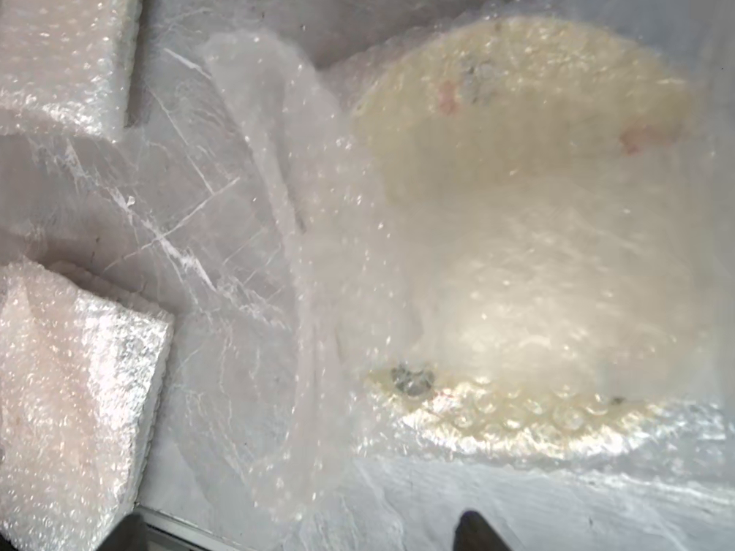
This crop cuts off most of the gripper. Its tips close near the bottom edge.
Could you estimate how far the bubble wrap at [54, 351] is from the fingertips of the gripper? Tell me briefly.
Answer: Looks like 28.3cm.
